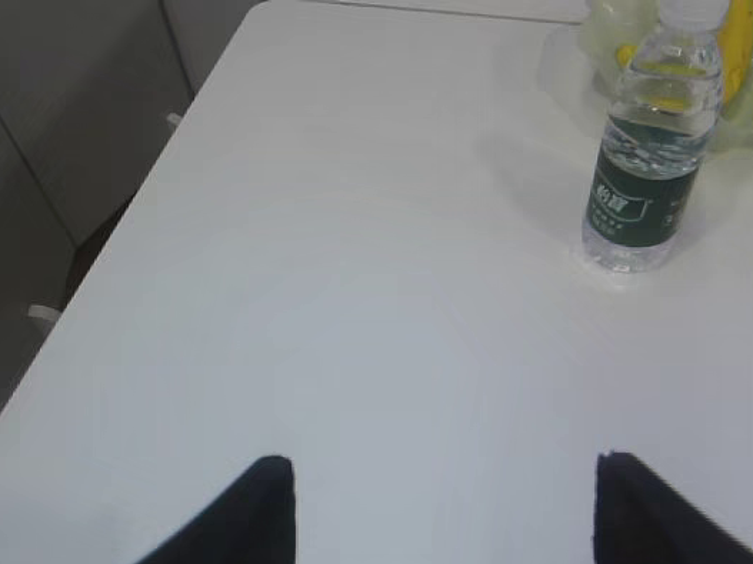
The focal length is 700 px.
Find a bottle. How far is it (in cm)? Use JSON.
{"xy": [665, 110], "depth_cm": 37.0}
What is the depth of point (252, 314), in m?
0.437
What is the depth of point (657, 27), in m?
0.355
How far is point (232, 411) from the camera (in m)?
0.394
